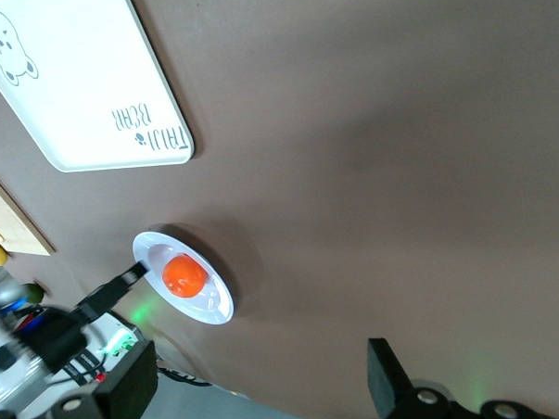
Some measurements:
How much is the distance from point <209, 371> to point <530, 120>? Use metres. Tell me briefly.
Measured in 3D, the distance from point <209, 371> to point <530, 120> is 0.926 metres.
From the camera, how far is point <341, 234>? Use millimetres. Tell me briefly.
Point <341, 234> lies at roughly 434 millimetres from the camera.
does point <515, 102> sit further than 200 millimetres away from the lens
Yes.
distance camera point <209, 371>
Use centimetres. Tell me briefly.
Point <209, 371> appears at a camera distance of 95.1 centimetres.
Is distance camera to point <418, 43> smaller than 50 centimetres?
Yes.
